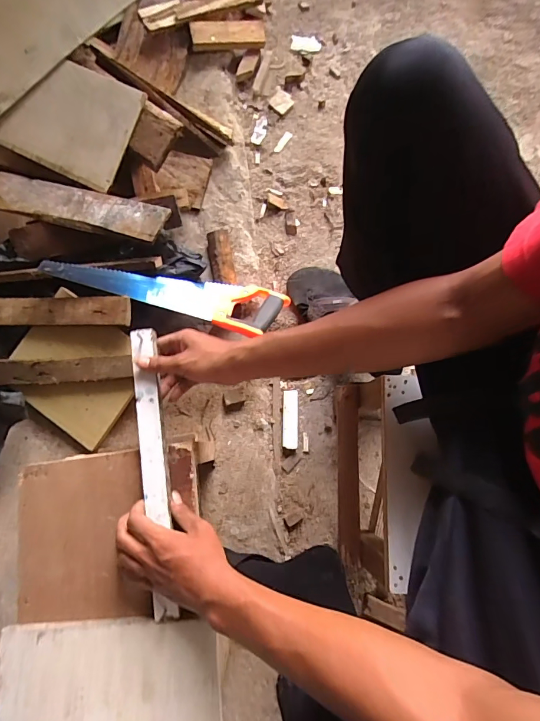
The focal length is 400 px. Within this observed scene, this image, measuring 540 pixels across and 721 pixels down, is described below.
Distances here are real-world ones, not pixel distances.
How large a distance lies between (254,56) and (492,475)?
101.4 centimetres

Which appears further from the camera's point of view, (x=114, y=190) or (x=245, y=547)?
(x=114, y=190)

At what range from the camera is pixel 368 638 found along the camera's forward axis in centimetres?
32.4

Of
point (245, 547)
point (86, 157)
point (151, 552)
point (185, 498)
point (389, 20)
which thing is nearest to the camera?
point (151, 552)

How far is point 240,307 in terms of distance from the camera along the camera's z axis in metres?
0.780

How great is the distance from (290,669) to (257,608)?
0.056 m

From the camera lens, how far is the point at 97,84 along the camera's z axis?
75.8cm

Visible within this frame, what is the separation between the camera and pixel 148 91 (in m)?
0.759

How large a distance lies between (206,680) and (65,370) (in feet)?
1.683

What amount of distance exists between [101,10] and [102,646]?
3.401 feet

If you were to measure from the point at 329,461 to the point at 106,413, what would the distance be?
1.383 ft

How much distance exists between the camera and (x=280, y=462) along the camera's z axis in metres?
0.749

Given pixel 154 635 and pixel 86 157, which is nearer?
pixel 154 635

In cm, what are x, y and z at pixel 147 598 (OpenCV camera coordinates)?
(-14.5, 28.3, 47.1)

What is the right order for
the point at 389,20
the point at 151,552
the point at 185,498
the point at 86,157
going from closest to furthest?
the point at 151,552 → the point at 185,498 → the point at 86,157 → the point at 389,20

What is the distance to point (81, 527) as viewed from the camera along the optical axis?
498mm

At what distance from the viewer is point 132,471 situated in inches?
19.91

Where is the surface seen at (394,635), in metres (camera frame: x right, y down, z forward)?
(0.102, 0.226, 0.325)

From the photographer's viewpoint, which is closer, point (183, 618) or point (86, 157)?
point (183, 618)

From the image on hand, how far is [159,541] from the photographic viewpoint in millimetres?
427

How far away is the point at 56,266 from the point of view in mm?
691

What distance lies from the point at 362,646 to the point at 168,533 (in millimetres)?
222

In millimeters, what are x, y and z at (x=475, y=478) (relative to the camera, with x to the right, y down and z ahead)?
(198, 114, 382)
